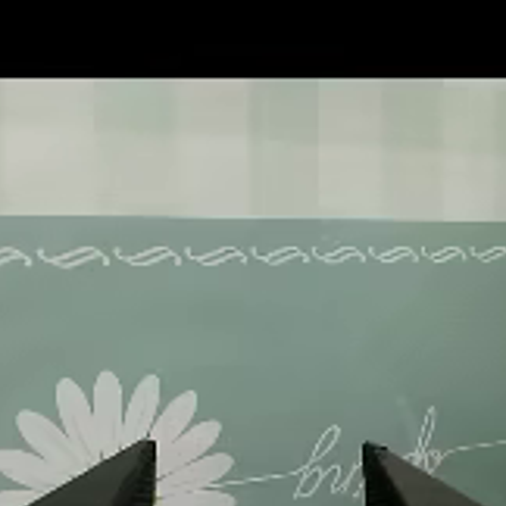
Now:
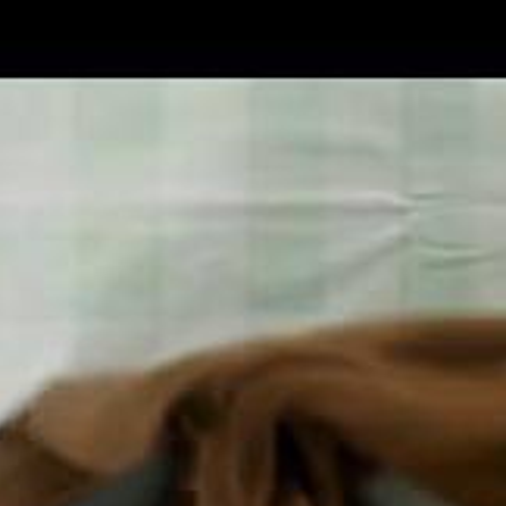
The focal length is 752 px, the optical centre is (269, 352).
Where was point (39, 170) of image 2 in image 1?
out of view
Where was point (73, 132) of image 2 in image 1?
out of view
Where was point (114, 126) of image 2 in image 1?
out of view
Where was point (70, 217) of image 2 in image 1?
out of view
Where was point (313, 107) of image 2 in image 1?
out of view
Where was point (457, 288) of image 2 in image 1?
out of view
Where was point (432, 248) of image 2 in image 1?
out of view
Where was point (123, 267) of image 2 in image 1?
out of view
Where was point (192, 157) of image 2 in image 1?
out of view
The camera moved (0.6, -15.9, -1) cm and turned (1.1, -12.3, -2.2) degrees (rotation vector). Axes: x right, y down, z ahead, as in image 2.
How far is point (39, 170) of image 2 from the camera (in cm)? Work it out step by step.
Same point in image 1: out of view, so can't triangulate
Depth by eye: about 32.9 cm
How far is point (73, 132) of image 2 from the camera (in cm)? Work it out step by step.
Same point in image 1: out of view, so can't triangulate
Depth by eye: about 33.1 cm
